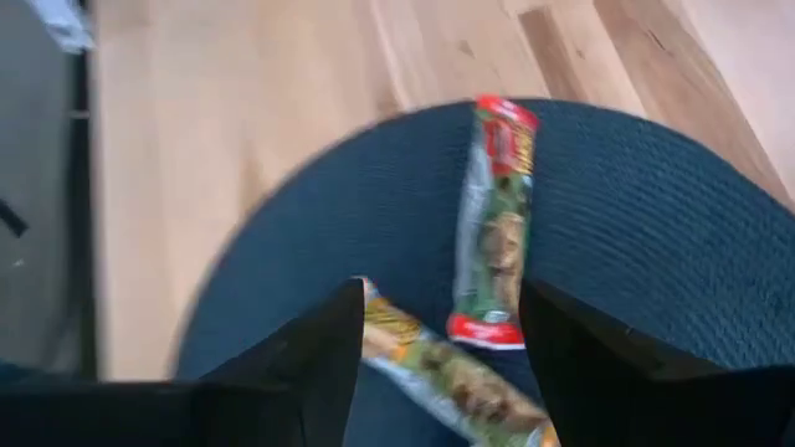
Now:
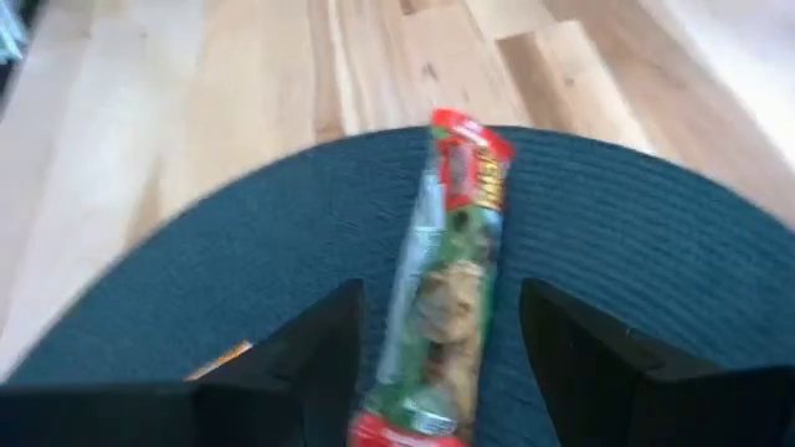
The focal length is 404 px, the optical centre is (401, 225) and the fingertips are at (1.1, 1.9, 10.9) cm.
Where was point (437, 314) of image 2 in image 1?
[493, 249]
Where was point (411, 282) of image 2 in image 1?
[473, 228]
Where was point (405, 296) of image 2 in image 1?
[469, 238]
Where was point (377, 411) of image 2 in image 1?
[461, 313]
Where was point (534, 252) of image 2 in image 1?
[556, 198]
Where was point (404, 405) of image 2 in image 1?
[477, 308]
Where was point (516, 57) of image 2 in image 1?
[534, 31]
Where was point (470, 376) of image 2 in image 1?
[516, 286]
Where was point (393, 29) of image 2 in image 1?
[428, 8]
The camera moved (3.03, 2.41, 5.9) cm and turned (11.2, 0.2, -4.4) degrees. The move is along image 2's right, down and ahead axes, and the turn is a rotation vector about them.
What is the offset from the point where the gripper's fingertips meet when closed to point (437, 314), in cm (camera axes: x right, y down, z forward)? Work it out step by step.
Same point in image 1: (493, 249)
Lens distortion: small
Without the rotation = (493, 249) rotated by (-11.2, -0.2, 4.4) degrees = (489, 337)
Disparity in x = 489 - 437 = 52 px
Pixels from centre = 489 - 401 = 88 px
Depth = (focal length · move right - pixels from centre · move ahead) / disparity = (404 · 3.03 - 88 · 5.9) / 52 = (1224.12 - 519.2) / 52 = 704.92 / 52 = 13.6 cm
Right of the camera = (x - centre x) · depth / focal length = (437 - 401) · 13.6 / 404 = 1.2 cm
Down from the camera = (y - centre y) · depth / focal length = (314 - 225) · 13.6 / 404 = 3.0 cm
From the fingertips = (right, down, depth) - fingertips = (1.2, 3.0, 13.6) - (1.1, 1.9, 10.9) = (0.1, 1.1, 2.7) cm
If I closed now, would that point be between the fingertips? no
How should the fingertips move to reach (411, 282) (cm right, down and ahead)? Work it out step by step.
Same point in image 1: (473, 228)
Lens distortion: small
Without the rotation = (473, 228) rotated by (-11.2, -0.2, 4.4) degrees = (470, 314)
Disparity in x = 470 - 411 = 59 px
Pixels from centre = 470 - 401 = 69 px
Depth = (focal length · move right - pixels from centre · move ahead) / disparity = (404 · 3.03 - 69 · 5.9) / 59 = (1224.12 - 407.1) / 59 = 817.02 / 59 = 13.8 cm
Right of the camera = (x - centre x) · depth / focal length = (411 - 401) · 13.8 / 404 = 0.3 cm
Down from the camera = (y - centre y) · depth / focal length = (282 - 225) · 13.8 / 404 = 1.9 cm
From the fingertips = (right, down, depth) - fingertips = (0.3, 1.9, 13.8) - (1.1, 1.9, 10.9) = (-0.8, 0.0, 2.9) cm
If I closed now, would that point be between the fingertips? no
